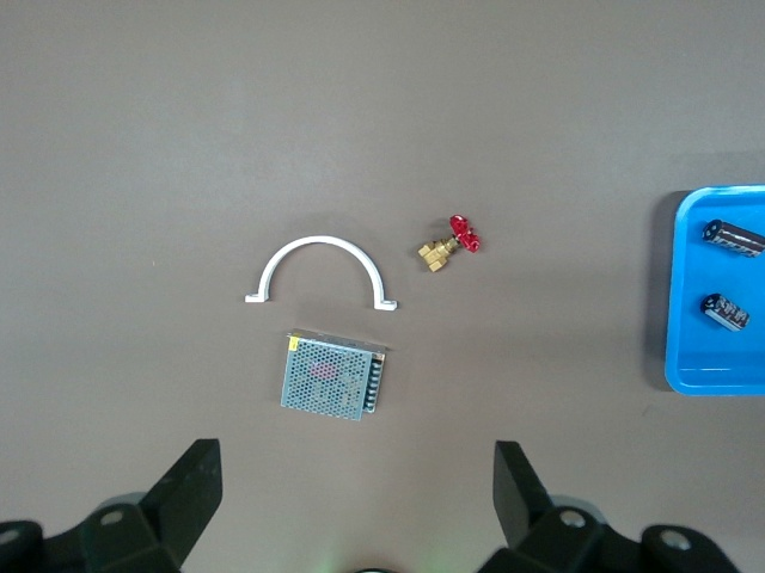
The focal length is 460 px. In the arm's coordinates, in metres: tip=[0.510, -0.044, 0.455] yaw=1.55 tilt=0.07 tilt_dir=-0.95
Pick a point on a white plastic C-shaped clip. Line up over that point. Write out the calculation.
White plastic C-shaped clip: at (384, 305)
Where the gripper would land: (398, 293)
Error right in the image ~ -0.019 m
Error up in the image ~ -0.012 m
Image right, in the arm's axes = (cos(yaw), sin(yaw)) = (cos(1.55), sin(1.55)) = (0.021, 1.000)
Image up, in the arm's axes = (-sin(yaw), cos(yaw)) = (-1.000, 0.021)
Move = error right * image right + error up * image up = -0.019 * (0.021, 1.000) + (-0.012) * (-1.000, 0.021) = (0.012, -0.019) m
New position = tip + move = (0.510, -0.044) + (0.012, -0.019) = (0.522, -0.063) m
Distance to move = sqrt(0.012**2 + (-0.019)**2) = 0.022 m
Lined up already (within 0.02 m)? 0.022 >= 0.02, so no
